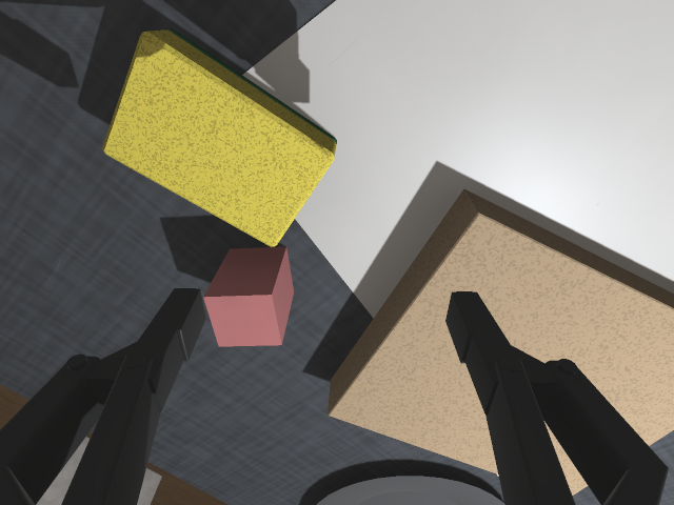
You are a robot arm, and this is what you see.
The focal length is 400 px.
Which is farther away in this picture, the spot at <129, 177> or the sponge seen at <216, 137>?
Answer: That's the spot at <129, 177>.
Range to the spot at <65, 236> (millimetres)?
Answer: Approximately 261 mm.
Depth to the block seen at <251, 297>, please. Measure in millimetres.
Answer: I'd say 214 mm.
How far off is the spot at <558, 300> from whoever took this picture (millimetres)?
Answer: Depth: 227 mm.
Guess how far the spot at <314, 165> is from the lens. Measure in millimetres.
Answer: 195 mm.
How far is the spot at <558, 300> located from the spot at <65, 236> (millimetres)?
Answer: Estimated: 310 mm.
distance camera the box seen at <535, 315>
Measure in millimetres.
Answer: It's roughly 233 mm from the lens.
Say which is nearer to the lens: the spot at <657, 64> or the spot at <447, 368>.
Answer: The spot at <657, 64>.
